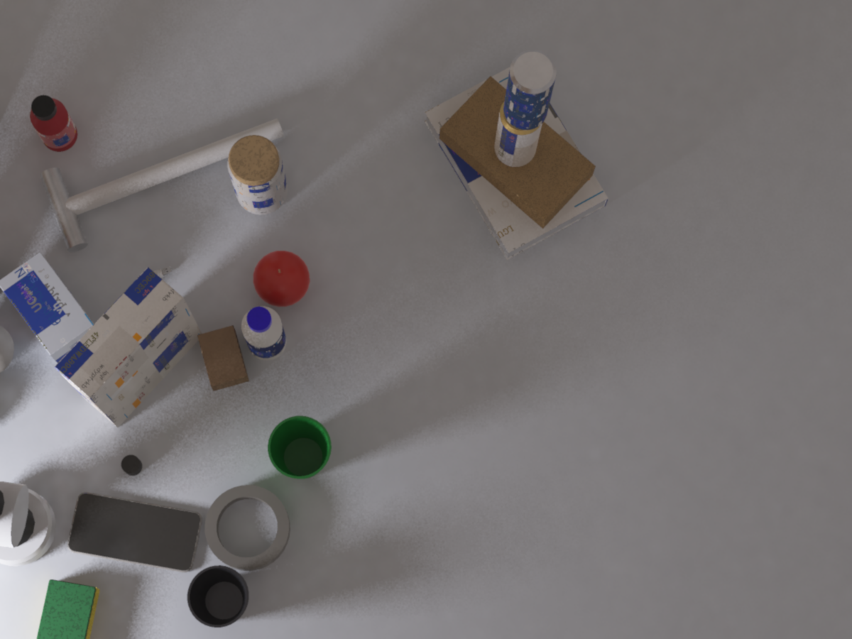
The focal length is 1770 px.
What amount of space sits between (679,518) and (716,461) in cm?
8.8

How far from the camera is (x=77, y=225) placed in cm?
229.1

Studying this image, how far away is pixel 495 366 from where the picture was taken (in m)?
2.278

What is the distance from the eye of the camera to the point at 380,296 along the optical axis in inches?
90.43

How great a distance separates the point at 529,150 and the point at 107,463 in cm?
66.2

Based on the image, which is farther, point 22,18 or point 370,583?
point 22,18

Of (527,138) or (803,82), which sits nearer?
(527,138)

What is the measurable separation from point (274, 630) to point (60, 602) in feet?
0.867

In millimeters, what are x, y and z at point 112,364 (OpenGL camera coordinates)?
(-365, -52, -2060)

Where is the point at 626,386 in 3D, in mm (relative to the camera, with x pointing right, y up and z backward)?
(258, -86, -2274)

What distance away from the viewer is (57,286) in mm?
2217

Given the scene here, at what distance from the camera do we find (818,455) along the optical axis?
7.406 feet

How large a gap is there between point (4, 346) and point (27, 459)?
0.483ft

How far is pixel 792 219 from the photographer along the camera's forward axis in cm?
232.7

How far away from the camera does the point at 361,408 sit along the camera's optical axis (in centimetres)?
226.4

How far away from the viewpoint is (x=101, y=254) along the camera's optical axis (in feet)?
7.562
